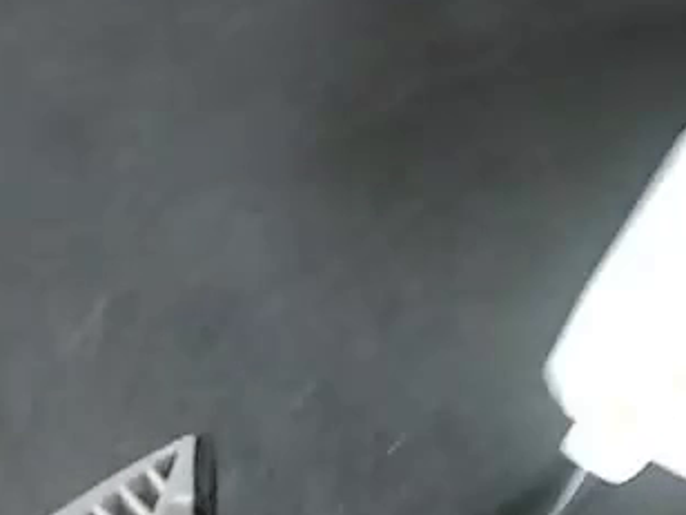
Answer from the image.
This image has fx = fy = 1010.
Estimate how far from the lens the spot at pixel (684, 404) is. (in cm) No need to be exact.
Roughly 15 cm from the viewpoint.
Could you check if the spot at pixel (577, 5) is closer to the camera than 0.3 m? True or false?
True
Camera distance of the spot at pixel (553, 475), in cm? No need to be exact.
Estimated at 17 cm.
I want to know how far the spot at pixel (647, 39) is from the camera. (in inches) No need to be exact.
Looks like 6 in.
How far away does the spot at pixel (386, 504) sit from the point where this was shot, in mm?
Maybe 174 mm.
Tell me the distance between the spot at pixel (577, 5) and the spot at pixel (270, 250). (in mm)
The distance is about 59 mm.
